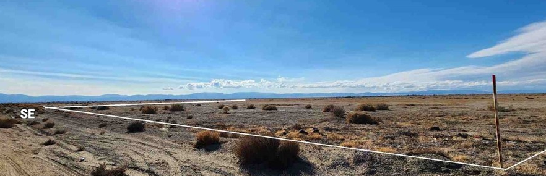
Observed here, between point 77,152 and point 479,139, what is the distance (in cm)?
1541

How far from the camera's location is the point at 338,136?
14765 mm

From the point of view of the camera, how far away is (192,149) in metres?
12.5

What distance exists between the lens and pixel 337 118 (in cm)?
2428

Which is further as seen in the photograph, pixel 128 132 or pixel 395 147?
pixel 128 132

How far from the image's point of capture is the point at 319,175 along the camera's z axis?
346 inches

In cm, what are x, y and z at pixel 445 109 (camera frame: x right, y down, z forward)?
(1604, 203, 3155)

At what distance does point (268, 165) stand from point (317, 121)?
1277cm

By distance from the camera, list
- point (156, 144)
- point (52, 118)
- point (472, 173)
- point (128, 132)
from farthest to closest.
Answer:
point (52, 118) > point (128, 132) > point (156, 144) > point (472, 173)

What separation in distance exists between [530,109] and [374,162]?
27.5 m

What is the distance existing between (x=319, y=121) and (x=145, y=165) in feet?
45.5

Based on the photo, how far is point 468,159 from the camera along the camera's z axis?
9470 mm

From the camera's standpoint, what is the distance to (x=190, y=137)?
1557 centimetres

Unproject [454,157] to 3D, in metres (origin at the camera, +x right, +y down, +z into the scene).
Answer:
(5.12, 1.98, 9.54)

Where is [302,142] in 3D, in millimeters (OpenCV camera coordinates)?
(1084, 2028, 12352)

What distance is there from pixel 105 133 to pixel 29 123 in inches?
463

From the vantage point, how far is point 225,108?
3810 centimetres

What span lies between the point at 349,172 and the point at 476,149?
5.18m

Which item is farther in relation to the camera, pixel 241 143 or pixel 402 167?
pixel 241 143

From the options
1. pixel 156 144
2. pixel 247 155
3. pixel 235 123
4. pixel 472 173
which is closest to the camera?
pixel 472 173

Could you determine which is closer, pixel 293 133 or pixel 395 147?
pixel 395 147

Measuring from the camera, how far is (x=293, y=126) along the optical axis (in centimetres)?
1880

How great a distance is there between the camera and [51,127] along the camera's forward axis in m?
21.6
